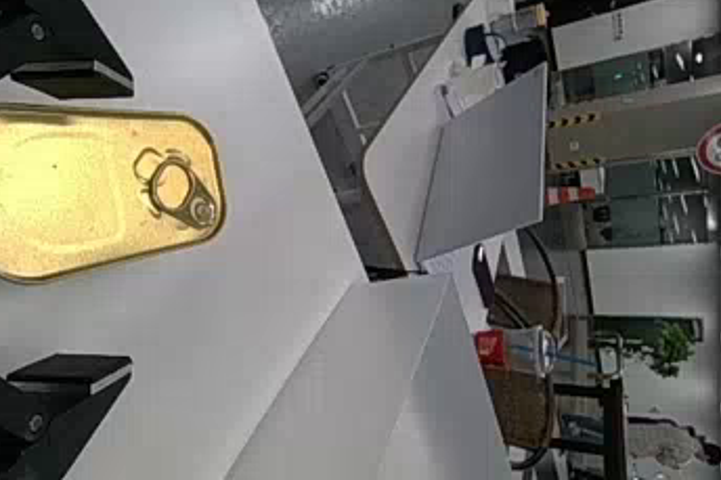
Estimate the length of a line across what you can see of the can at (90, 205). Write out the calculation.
Actual size: about 5.5 cm
Endpoints: (90, 110), (90, 267)
Size in the image = 267 - 110 = 157 px
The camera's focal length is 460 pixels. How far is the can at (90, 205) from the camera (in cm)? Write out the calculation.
Depth = focal length * actual size / size in the image = 460 * 5.5 / 157 = 16.1 cm
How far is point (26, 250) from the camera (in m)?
0.138
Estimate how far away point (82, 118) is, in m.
0.156
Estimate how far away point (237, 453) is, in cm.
26.7
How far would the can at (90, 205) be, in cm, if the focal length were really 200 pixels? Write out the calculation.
Depth = focal length * actual size / size in the image = 200 * 5.5 / 157 = 7.0 cm
